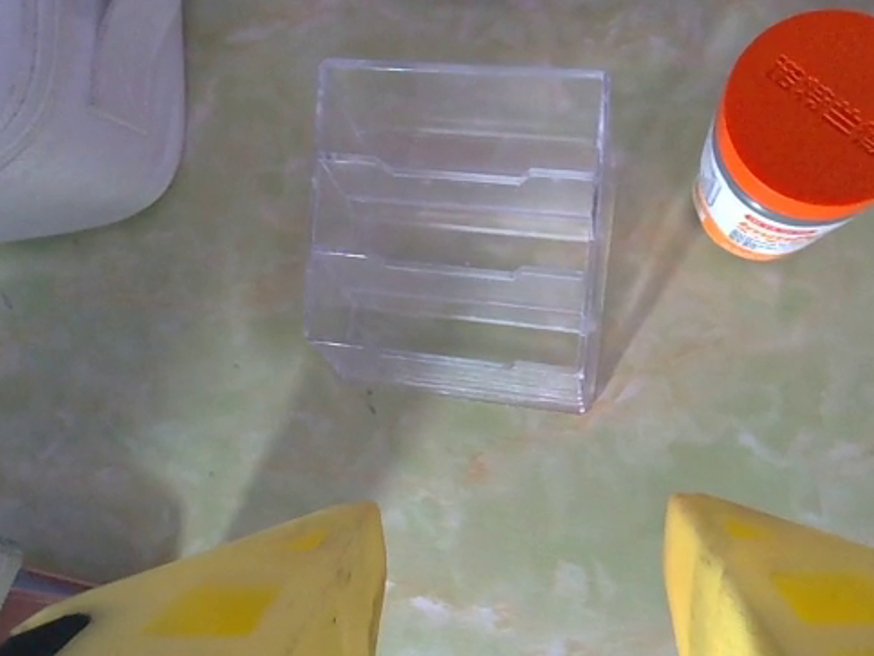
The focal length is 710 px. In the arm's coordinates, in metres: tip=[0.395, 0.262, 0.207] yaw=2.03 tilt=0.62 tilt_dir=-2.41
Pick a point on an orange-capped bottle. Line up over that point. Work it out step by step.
Orange-capped bottle: at (824, 131)
Going straight down, the gripper lands at: (615, 425)
Offset right in the picture ≈ 0.062 m
Offset up in the picture ≈ 0.079 m
Picture right, in the arm's axes = (cos(yaw), sin(yaw)) = (cos(2.03), sin(2.03)) = (-0.443, 0.896)
Picture up, in the arm's axes = (-sin(yaw), cos(yaw)) = (-0.896, -0.443)
Move = offset right · picture right + offset up · picture up = 0.062 · (-0.443, 0.896) + 0.079 · (-0.896, -0.443) = (-0.098, 0.021) m
Goal = tip + move = (0.395, 0.262) + (-0.098, 0.021) = (0.297, 0.283) m
Distance to move = √((-0.098)² + 0.021²) = 0.100 m
Lined up to begin with (within 0.02 m)? 0.100 ≥ 0.02, so no
